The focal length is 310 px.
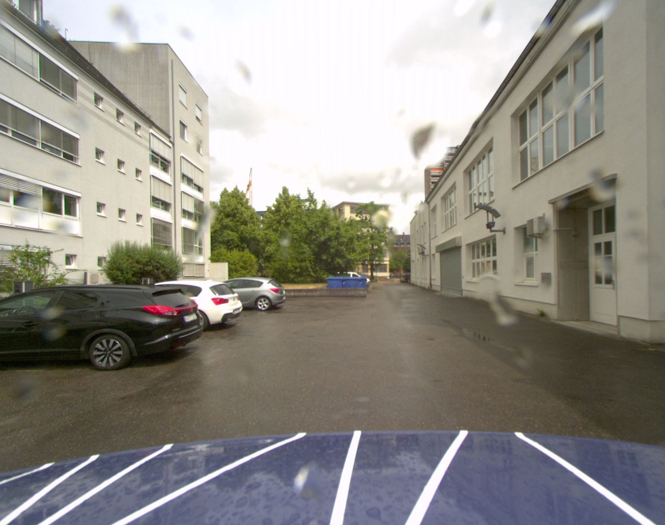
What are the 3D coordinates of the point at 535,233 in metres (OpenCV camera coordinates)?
(6.12, -0.87, 8.96)

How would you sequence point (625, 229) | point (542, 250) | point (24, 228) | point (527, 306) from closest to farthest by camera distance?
point (625, 229) < point (542, 250) < point (527, 306) < point (24, 228)

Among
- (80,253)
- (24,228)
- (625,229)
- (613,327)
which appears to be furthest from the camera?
(80,253)

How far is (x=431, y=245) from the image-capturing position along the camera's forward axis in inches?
1154

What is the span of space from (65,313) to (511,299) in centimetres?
1296

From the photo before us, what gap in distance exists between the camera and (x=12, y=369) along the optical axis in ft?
18.8

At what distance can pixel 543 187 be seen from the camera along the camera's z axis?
9219mm

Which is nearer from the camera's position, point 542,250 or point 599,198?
point 599,198

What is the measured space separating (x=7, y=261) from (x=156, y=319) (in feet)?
43.4

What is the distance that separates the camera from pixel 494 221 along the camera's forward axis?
12083 millimetres

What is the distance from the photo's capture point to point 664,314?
5.38m

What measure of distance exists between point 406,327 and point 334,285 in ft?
46.1

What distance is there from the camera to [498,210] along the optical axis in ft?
41.8

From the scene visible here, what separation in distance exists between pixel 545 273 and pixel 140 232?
23.7 meters

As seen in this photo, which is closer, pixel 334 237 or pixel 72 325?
pixel 72 325

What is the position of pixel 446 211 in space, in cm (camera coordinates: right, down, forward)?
(910, -398, 2422)

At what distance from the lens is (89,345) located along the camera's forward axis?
5576 mm

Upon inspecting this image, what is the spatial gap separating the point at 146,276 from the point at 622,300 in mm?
17736

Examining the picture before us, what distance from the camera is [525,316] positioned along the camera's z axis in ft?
34.4

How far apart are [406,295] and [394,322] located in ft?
46.7

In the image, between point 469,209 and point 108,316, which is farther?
point 469,209

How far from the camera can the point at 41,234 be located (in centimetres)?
1553

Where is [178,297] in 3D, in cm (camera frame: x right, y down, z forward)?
(-312, 74, 677)
